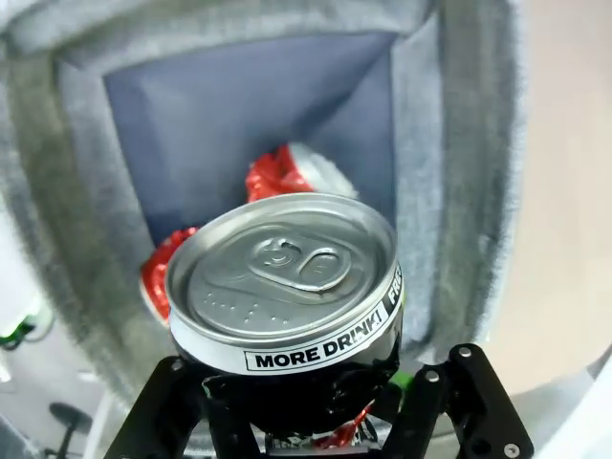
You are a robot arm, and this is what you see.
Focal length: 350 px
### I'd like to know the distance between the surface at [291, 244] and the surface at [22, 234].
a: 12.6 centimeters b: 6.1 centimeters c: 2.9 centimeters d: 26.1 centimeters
a

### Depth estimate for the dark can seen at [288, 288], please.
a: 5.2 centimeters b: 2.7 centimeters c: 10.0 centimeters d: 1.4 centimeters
c

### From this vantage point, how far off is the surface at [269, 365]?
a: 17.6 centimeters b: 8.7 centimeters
b

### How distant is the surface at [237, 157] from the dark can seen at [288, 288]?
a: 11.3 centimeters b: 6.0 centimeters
a

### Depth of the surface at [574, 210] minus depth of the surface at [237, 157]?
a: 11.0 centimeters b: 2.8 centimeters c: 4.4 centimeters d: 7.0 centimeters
c

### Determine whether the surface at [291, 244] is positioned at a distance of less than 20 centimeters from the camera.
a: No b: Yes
b

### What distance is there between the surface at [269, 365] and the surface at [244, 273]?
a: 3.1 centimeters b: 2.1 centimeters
a

